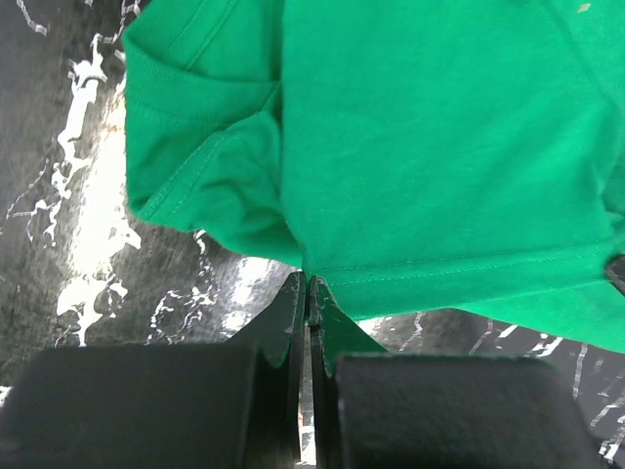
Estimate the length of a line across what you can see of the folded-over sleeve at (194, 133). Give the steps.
Real size ≈ 6.2 cm
Endpoints: (126, 135), (280, 131)
Apparent size = √((280 − 126)² + (135 − 131)²) = 154 px
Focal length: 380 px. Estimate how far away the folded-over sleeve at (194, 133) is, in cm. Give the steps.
Distance from the camera = focal length × real size / apparent size = 380 × 6.2 / 154 = 15.3 cm
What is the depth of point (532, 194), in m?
0.179
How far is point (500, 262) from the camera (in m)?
0.175
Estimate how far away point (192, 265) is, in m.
0.186
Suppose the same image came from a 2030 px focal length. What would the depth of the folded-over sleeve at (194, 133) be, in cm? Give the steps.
Distance from the camera = focal length × real size / apparent size = 2030 × 6.2 / 154 = 81.7 cm
